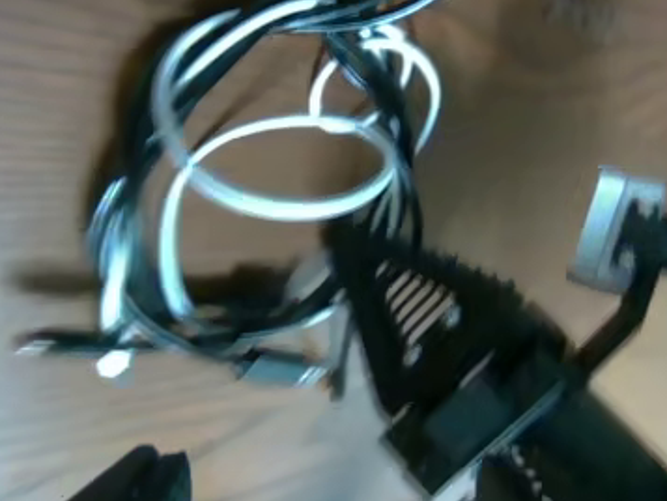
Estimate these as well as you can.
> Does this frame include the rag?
no
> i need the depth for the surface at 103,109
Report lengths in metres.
0.168
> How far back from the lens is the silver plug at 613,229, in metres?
0.204
